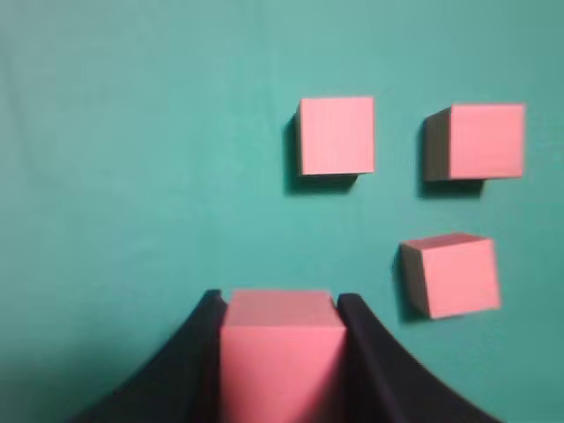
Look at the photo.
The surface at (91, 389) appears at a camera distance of 19.4 centimeters.
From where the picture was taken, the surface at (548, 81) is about 19.5 centimeters away.
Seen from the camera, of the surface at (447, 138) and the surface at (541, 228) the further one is the surface at (541, 228).
